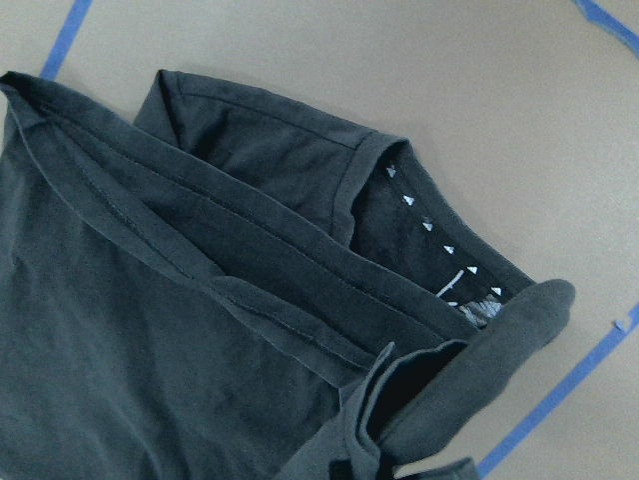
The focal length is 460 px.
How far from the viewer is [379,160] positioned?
282mm

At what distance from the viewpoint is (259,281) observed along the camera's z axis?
0.30 metres

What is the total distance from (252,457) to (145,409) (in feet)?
0.28

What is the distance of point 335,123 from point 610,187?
0.17 meters

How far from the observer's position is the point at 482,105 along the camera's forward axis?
0.905 ft

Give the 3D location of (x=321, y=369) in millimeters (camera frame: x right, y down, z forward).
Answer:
(1, 85, 300)

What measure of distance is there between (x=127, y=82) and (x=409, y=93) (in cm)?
17.8

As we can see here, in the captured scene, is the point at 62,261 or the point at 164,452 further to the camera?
the point at 164,452

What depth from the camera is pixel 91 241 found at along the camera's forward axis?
1.035 feet

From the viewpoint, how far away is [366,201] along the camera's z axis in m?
0.29

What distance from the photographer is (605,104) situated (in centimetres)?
26.8

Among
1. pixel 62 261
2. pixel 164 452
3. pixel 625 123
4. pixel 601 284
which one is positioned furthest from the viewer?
pixel 164 452

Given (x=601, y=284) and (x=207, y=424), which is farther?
(x=207, y=424)

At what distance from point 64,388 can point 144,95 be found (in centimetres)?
22.1

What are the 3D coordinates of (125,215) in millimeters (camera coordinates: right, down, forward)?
(-129, -15, 306)

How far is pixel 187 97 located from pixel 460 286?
207 mm

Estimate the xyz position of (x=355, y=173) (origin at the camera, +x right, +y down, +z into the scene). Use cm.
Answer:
(2.1, -4.0, 28.1)

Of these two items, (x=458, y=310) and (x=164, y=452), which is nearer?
(x=458, y=310)

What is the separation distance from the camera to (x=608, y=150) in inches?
10.78

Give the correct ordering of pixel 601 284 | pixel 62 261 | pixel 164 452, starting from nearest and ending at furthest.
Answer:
pixel 601 284
pixel 62 261
pixel 164 452

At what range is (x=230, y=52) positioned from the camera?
285 mm

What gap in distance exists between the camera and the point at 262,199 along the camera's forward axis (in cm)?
29.3

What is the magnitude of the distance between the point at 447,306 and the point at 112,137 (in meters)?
0.24
